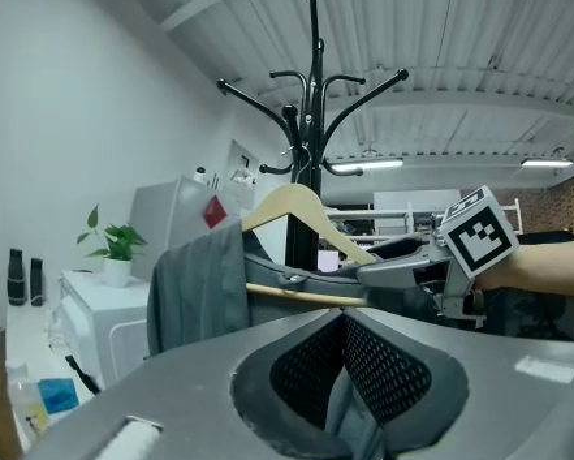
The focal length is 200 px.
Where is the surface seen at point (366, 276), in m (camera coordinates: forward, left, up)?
(0.237, -0.100, -0.063)

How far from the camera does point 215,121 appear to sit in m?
1.755

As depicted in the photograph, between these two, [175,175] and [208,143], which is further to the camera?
[208,143]

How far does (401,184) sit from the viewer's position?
3117 mm

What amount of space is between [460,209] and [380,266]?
0.117m

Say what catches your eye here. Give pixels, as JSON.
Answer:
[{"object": "garment", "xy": [357, 434]}]

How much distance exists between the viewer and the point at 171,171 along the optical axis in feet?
4.651

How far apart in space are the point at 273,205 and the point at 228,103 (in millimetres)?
2027

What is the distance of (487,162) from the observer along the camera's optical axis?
209.6 cm

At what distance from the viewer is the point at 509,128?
4.503ft

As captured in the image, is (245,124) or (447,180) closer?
(245,124)

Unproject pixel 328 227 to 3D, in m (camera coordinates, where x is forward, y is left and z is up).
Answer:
(0.260, -0.055, 0.003)

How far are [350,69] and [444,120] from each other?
4.829ft

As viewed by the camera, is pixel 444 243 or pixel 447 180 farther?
pixel 447 180

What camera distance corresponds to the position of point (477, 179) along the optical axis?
242.8cm

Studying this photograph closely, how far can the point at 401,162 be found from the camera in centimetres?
225.7

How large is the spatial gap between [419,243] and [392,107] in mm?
2069

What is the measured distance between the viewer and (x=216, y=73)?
164.8 centimetres
